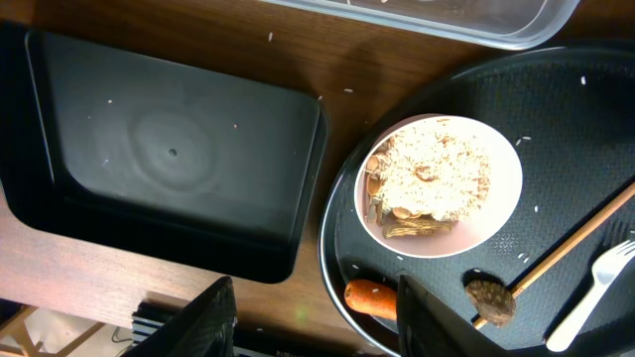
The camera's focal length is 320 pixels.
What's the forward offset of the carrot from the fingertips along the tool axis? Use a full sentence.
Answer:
Looking down the gripper's axis, the fingertips are behind the carrot by 166mm.
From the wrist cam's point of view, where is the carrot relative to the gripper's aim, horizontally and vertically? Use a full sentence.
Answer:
The horizontal and vertical correction to target the carrot is 54mm right and 176mm down.
